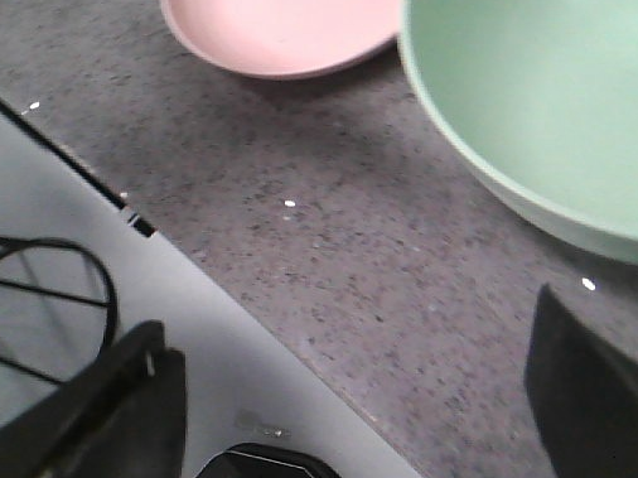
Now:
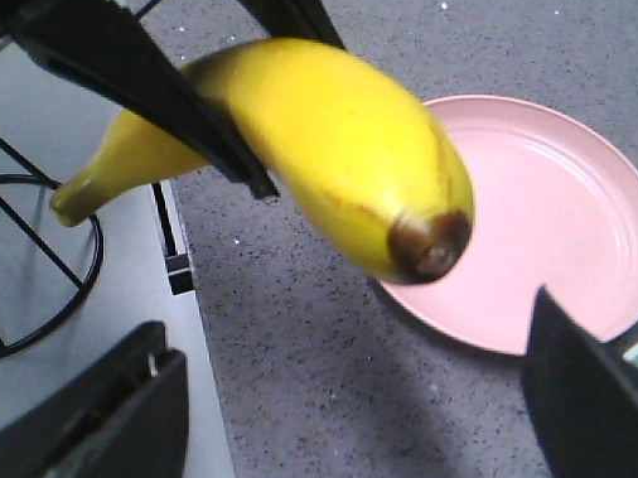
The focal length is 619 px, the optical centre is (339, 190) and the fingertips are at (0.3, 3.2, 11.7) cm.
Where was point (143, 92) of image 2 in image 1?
out of view
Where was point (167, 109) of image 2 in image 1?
out of view
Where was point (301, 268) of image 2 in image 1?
[180, 112]
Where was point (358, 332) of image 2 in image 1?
[254, 126]
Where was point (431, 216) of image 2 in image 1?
out of view
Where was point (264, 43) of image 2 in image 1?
out of view
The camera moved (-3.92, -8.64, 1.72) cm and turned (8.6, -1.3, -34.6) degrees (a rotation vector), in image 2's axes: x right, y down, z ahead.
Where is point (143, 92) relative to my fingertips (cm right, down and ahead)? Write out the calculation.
Match in image 1: out of view, so can't triangulate
Depth by eye ≈ 17.1 cm
Right of the camera = (x − centre x) × depth ÷ focal length = (143 − 339) × 17.1 ÷ 619 = -5.4 cm
Down from the camera = (y − centre y) × depth ÷ focal length = (92 − 190) × 17.1 ÷ 619 = -2.7 cm
Offset = (right, down, depth) − fingertips = (-5.4, -2.7, 17.1) − (0.3, 3.2, 11.7) = (-5.7, -5.9, 5.4) cm
If I closed now, would that point be between the fingertips? no
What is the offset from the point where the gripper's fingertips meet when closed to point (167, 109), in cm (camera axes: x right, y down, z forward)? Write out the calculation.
Match in image 1: out of view, so can't triangulate
Depth by eye ≈ 17.4 cm
Right of the camera = (x − centre x) × depth ÷ focal length = (167 − 339) × 17.4 ÷ 619 = -4.8 cm
Down from the camera = (y − centre y) × depth ÷ focal length = (109 − 190) × 17.4 ÷ 619 = -2.3 cm
Offset = (right, down, depth) − fingertips = (-4.8, -2.3, 17.4) − (0.3, 3.2, 11.7) = (-5.1, -5.5, 5.7) cm
If I closed now, would that point be between the fingertips? no
